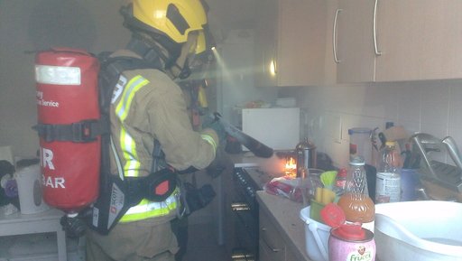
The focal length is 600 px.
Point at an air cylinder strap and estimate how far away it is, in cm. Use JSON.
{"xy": [71, 131], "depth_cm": 204.4}
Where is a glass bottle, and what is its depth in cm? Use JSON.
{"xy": [357, 196], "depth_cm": 156.3}
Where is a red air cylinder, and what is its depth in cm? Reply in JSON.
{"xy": [69, 114], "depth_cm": 203.3}
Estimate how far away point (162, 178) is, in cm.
211.5
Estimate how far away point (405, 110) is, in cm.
219.4
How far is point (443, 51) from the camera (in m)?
1.538
